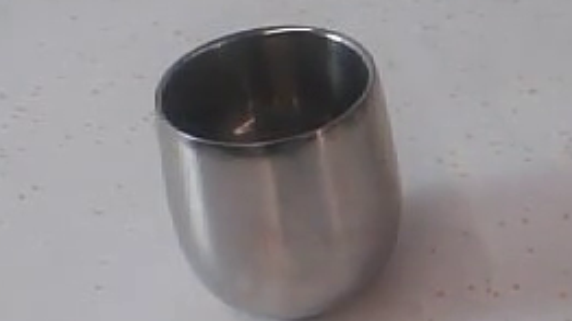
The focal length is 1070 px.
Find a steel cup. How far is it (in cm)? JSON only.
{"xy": [280, 199], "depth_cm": 31.2}
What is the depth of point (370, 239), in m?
0.337
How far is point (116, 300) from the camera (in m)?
0.371
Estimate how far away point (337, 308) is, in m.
0.354
